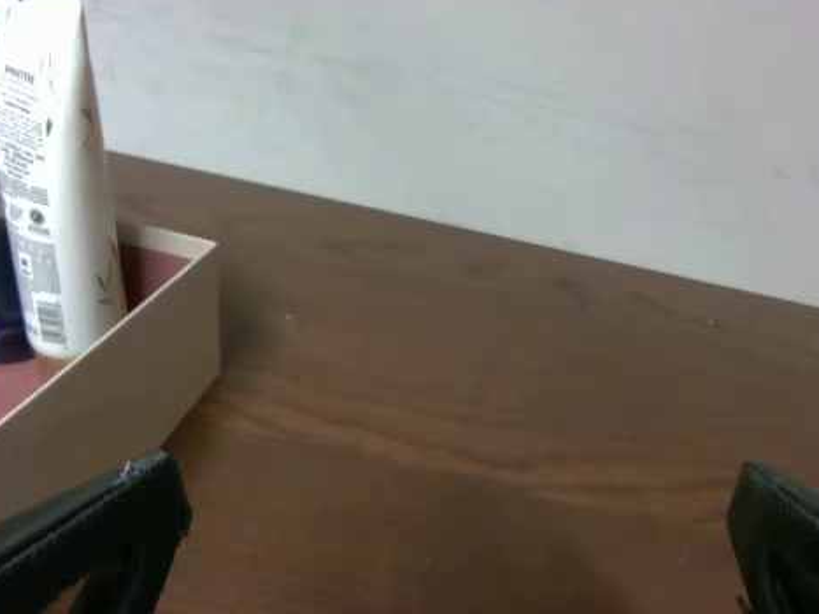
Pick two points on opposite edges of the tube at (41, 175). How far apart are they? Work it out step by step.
Physical size ≈ 5.0 cm
Edge pixels: (0, 182), (105, 165)
Size in pixels = sqrt((105 - 0)^2 + (182 - 165)^2) = 106 px
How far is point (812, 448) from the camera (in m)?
0.409
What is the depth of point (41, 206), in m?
0.261
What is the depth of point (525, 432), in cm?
36.5
